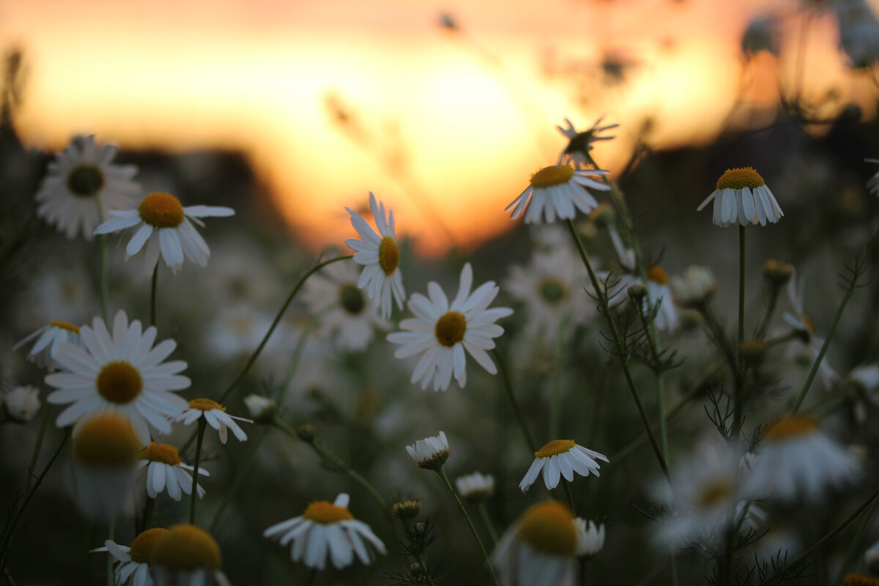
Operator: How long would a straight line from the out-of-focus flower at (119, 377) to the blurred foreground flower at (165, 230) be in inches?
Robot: 1.7 inches
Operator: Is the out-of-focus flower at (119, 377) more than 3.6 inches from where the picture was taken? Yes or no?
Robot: Yes
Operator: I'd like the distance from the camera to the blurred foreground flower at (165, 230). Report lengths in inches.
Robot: 7.6 inches
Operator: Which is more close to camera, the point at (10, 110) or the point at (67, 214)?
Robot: The point at (67, 214)
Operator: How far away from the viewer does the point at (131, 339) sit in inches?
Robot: 6.5 inches
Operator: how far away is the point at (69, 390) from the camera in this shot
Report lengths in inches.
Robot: 6.3 inches
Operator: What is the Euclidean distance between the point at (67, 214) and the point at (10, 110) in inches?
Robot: 2.5 inches
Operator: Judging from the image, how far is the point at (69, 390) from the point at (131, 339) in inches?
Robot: 0.6 inches
